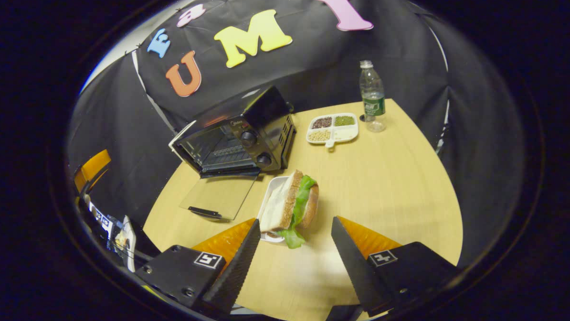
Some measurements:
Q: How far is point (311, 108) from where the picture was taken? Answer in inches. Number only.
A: 27.3
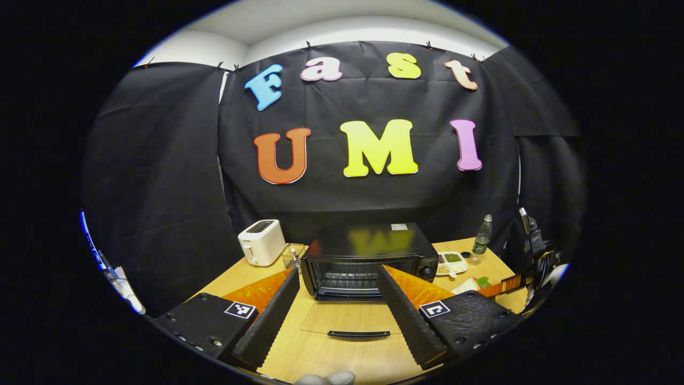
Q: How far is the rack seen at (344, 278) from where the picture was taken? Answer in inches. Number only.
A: 17.5
